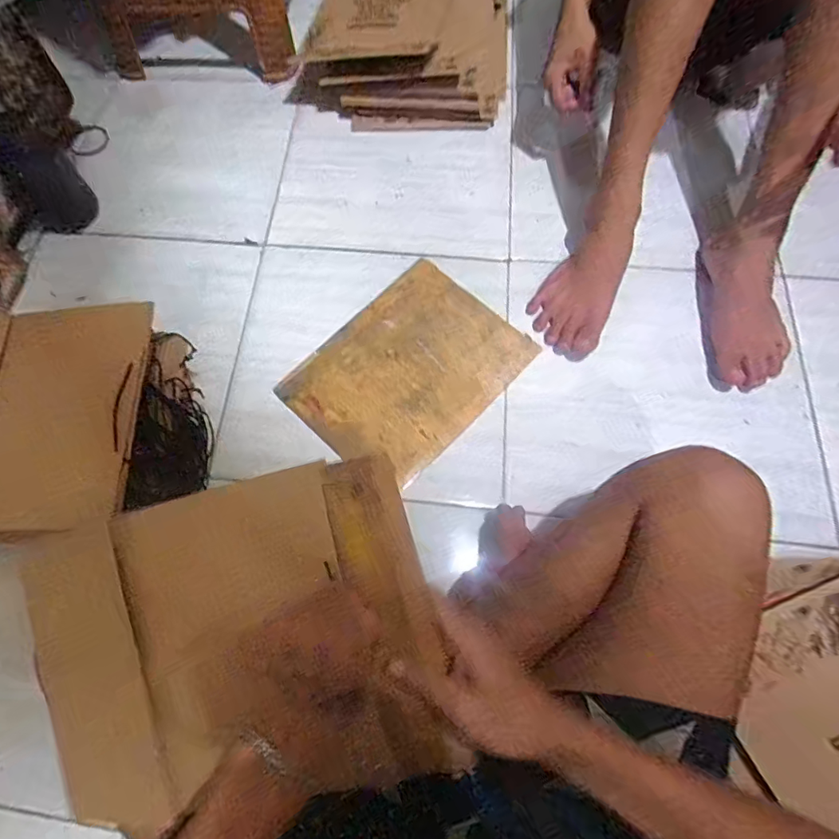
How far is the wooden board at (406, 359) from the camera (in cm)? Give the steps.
Opposite edges: (329, 448), (478, 299)
Real size ~ 30.3 cm
Apparent size = sqrt((478 - 329)**2 + (448 - 299)**2) = 211 px
Focal length ~ 490 px
Depth = focal length * real size / apparent size = 490 * 30.3 / 211 = 70.4 cm
